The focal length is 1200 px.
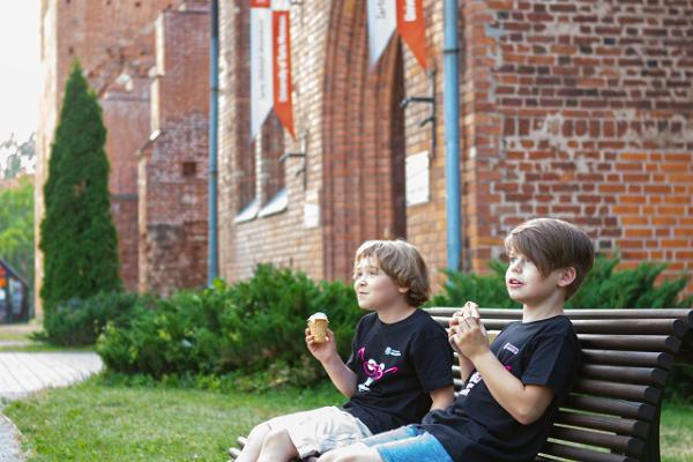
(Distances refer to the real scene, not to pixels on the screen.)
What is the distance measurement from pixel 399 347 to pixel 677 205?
754 centimetres

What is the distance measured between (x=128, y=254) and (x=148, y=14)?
8617 millimetres

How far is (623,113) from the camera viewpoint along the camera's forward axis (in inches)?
443

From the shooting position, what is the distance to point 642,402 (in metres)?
3.53

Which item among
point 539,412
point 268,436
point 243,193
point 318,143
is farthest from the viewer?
point 243,193

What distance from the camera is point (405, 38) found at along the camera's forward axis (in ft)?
37.0

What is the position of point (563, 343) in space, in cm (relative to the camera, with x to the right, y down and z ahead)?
(66, 34, 364)

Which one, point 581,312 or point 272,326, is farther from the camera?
point 272,326

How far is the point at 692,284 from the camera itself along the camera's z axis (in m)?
11.2

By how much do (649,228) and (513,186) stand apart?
1.41 m

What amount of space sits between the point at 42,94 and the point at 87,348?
25.3 meters

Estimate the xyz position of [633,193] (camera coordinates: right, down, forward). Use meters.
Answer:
(2.69, -0.35, 11.25)

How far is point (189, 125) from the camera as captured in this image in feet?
101

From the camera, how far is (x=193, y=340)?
11195 millimetres

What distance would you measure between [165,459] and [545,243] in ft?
11.2

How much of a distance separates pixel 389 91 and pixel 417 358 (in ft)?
37.0

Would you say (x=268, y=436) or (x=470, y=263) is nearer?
(x=268, y=436)

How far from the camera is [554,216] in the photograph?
444 inches

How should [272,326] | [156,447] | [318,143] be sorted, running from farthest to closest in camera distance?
[318,143] → [272,326] → [156,447]

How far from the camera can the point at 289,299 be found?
1044 cm

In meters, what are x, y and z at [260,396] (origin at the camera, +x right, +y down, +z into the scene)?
(-0.70, 1.35, 9.81)

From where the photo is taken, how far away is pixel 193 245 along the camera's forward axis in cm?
3089

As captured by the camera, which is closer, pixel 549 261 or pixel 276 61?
pixel 549 261
